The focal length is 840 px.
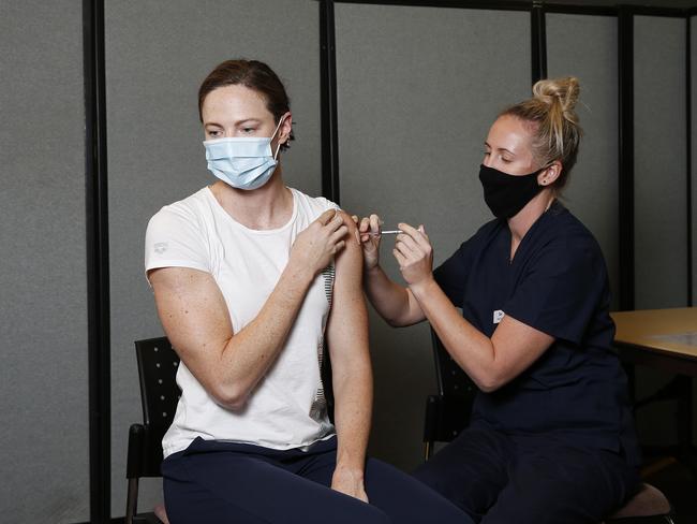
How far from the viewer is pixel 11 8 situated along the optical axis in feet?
9.29

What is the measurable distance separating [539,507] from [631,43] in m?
2.47

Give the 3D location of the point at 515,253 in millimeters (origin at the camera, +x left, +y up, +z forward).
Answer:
(-397, 19, 2002)

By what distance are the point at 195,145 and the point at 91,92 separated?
0.40 m

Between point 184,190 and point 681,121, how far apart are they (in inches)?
85.8

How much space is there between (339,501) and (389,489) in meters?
0.18

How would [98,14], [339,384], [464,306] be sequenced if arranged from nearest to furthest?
[339,384] → [464,306] → [98,14]

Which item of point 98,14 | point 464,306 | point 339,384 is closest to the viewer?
point 339,384

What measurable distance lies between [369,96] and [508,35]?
64 cm

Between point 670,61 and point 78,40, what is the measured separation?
244 cm

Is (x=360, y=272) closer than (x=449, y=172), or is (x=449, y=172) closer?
(x=360, y=272)

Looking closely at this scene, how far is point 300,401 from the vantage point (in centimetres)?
163

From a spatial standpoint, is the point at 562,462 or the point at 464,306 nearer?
the point at 562,462

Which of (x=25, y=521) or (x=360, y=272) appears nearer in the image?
(x=360, y=272)

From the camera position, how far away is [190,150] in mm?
3037

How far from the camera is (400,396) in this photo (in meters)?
3.32

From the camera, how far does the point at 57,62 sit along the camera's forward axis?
289 centimetres

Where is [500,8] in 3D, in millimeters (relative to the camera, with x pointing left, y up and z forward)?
(-606, 1013, 3363)

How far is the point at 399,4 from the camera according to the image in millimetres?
3248

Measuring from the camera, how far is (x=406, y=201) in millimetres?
3299

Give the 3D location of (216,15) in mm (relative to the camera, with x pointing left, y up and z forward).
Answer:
(478, 888, 3039)

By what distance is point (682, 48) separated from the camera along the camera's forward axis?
3645 millimetres

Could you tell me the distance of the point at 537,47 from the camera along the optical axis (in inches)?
135
